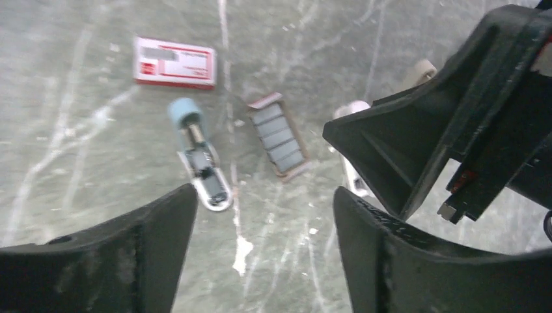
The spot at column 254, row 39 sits 29.9 cm from the camera.
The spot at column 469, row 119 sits 10.5 cm from the camera.
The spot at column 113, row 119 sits 24.3 cm from the camera.
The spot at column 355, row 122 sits 16.6 cm from the camera.
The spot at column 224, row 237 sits 27.3 cm from the camera.
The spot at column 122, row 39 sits 25.0 cm from the camera.
